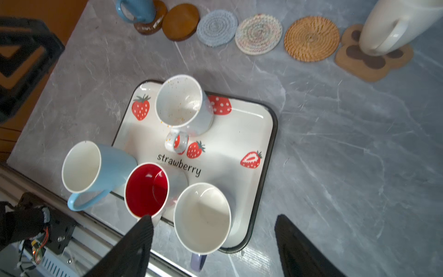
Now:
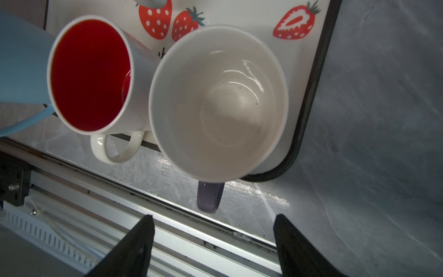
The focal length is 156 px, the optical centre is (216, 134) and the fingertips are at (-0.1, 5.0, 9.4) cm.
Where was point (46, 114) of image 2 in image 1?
[107, 193]
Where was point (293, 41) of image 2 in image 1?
[250, 169]
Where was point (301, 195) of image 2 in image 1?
[256, 265]
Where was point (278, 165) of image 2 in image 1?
[241, 242]
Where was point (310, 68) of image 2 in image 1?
[257, 186]
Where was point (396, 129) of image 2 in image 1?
[305, 227]
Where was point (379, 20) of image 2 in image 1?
[292, 165]
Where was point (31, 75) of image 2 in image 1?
[112, 175]
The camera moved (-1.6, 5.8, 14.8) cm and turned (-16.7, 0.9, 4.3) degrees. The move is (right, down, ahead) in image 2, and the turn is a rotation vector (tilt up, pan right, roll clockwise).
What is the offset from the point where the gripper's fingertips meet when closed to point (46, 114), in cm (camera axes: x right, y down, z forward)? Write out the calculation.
Same point in image 1: (107, 193)
Lens distortion: small
Corrected for the turn = (107, 193) rotated by (16.7, -0.9, -4.3) degrees = (114, 153)
Parallax in x = 114 - 46 = 68 px
Pixels from centre = 114 - 216 = -102 px
Depth = (focal length * move right - pixels from centre * move ahead) / parallax = (156 * (-1.6) - (-102) * 14.8) / 68 = (-249.6 - (-1509.6)) / 68 = 1260 / 68 = 18.5 cm
Right of the camera: about -20.2 cm
Down from the camera: about -2.2 cm
From the fingertips = (right, down, depth) - fingertips = (-20.2, -2.2, 18.5) - (-0.1, 5.0, 9.4) = (-20.1, -7.2, 9.1) cm
Is that point where the fingertips would close? no
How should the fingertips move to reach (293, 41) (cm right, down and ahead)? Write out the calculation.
Same point in image 1: (250, 169)
Lens distortion: small, but non-square pixels can throw off triangulation
Estimated depth: about 15.8 cm
Right of the camera: about 7.9 cm
Down from the camera: about -8.8 cm
From the fingertips = (right, down, depth) - fingertips = (7.9, -8.8, 15.8) - (-0.1, 5.0, 9.4) = (8.0, -13.8, 6.4) cm
Is that point where the fingertips would close? no
